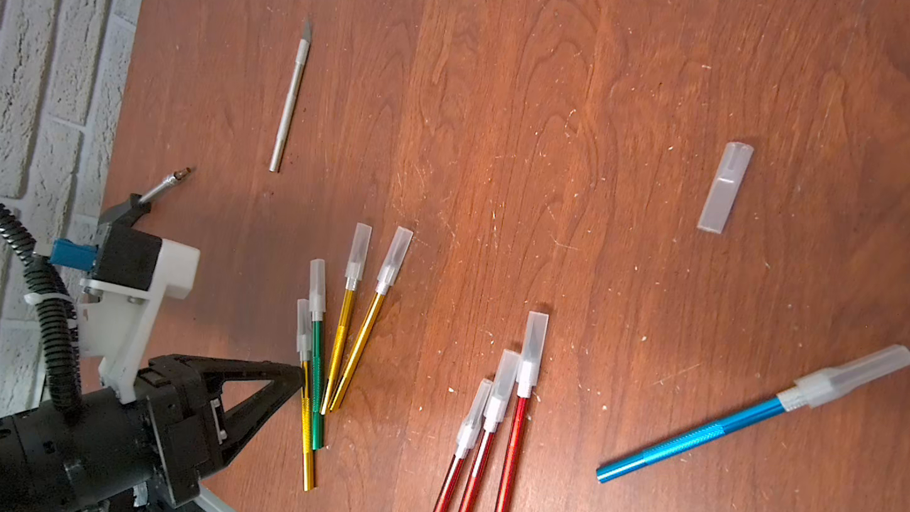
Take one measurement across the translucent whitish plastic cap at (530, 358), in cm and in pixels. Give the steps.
True size ≈ 4.7 cm
Opposite edges: (524, 397), (539, 313)
Size in pixels = sqrt((539 - 524)^2 + (397 - 313)^2) = 85 px
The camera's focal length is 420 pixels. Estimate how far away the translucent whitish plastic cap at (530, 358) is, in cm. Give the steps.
Depth = focal length * true size / size in pixels = 420 * 4.7 / 85 = 23.2 cm
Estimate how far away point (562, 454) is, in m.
0.243
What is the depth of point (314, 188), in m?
0.361
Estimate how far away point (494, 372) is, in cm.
26.6
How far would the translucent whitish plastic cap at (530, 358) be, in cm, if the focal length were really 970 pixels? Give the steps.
Depth = focal length * true size / size in pixels = 970 * 4.7 / 85 = 53.6 cm
